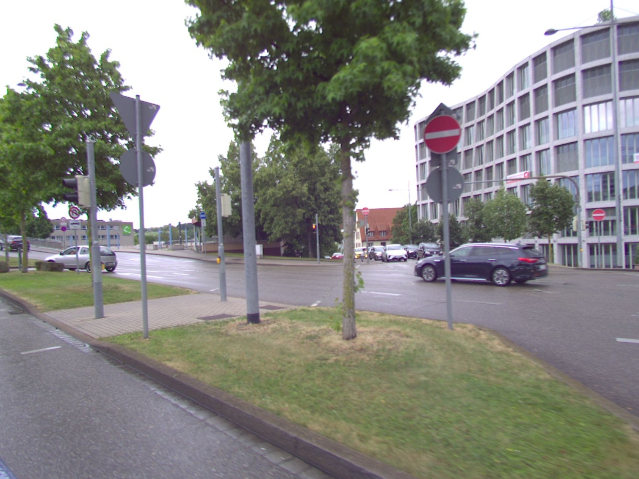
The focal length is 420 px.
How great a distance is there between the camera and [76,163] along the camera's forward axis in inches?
526

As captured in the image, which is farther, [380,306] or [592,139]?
[592,139]

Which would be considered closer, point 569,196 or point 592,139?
point 569,196

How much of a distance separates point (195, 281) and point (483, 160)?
2125 inches

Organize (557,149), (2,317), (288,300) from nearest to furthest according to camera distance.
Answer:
1. (2,317)
2. (288,300)
3. (557,149)

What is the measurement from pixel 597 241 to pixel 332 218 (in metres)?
29.6

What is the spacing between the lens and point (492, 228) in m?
38.5

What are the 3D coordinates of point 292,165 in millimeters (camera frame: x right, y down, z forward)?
(-2148, -5783, 34071)

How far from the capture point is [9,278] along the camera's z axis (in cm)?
1753

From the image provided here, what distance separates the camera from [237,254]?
41.3m

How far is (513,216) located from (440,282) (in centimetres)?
2314

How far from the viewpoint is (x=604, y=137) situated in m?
45.0

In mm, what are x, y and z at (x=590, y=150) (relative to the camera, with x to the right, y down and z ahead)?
(28842, -9233, 45334)

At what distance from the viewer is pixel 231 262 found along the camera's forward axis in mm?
33873

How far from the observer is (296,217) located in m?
34.4

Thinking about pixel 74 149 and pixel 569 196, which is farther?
pixel 569 196

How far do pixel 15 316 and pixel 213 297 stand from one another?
4.77m

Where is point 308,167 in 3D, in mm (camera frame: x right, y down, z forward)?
(-896, -5903, 35501)

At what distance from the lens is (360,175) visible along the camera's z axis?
579 centimetres

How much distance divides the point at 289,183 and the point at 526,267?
20987 millimetres

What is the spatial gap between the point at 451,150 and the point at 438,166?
68909mm

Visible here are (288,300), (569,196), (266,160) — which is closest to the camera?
(288,300)

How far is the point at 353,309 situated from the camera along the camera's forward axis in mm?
8969
